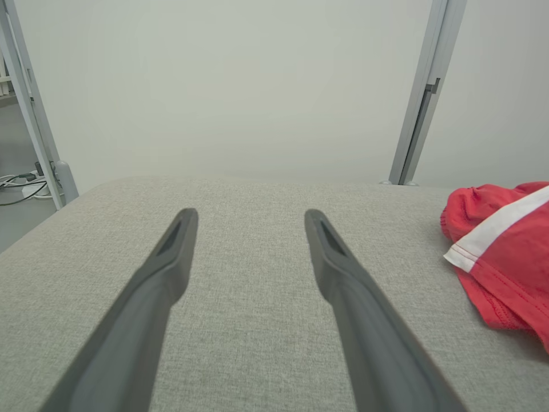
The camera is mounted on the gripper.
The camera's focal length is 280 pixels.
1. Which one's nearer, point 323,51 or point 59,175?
point 323,51
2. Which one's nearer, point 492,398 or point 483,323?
point 492,398
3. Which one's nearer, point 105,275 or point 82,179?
point 105,275
